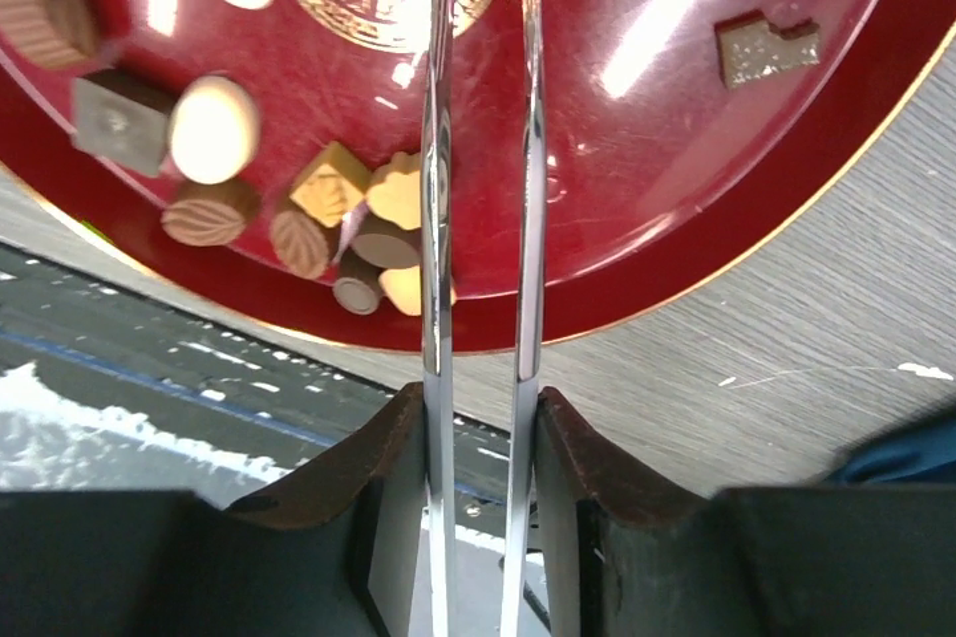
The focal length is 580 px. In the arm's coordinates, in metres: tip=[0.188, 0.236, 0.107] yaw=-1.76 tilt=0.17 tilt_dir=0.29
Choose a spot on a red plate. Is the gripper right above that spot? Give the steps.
Red plate: at (677, 199)
Going straight down, the gripper lands at: (500, 210)
Error right in the picture ≈ 0.066 m
Error up in the picture ≈ 0.008 m
Picture right, in the arm's axes = (cos(yaw), sin(yaw)) = (cos(-1.76), sin(-1.76)) = (-0.188, -0.982)
Picture up, in the arm's axes = (-sin(yaw), cos(yaw)) = (0.982, -0.188)
Move = error right × picture right + error up × picture up = 0.066 × (-0.188, -0.982) + 0.008 × (0.982, -0.188) = (-0.005, -0.066) m
New position = tip + move = (0.188, 0.236) + (-0.005, -0.066) = (0.183, 0.170) m
Length of the move = √((-0.005)² + (-0.066)²) = 0.066 m
Lined up (within 0.02 m)? 0.066 ≥ 0.02, so no
